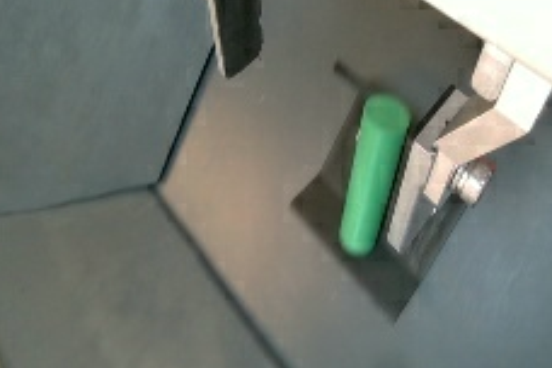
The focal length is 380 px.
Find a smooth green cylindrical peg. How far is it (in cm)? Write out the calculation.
Position in the image: (386, 122)
Edges: (352, 169), (394, 181)
Span in pixels = √((394 - 352)² + (181 - 169)²) = 44 px
Physical span ≈ 3.2 cm
Distance from the camera = focal length × physical span / span in pixels = 380 × 3.2 / 44 = 27.6 cm
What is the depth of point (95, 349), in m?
0.389
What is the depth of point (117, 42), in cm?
40.3
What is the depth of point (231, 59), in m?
0.152
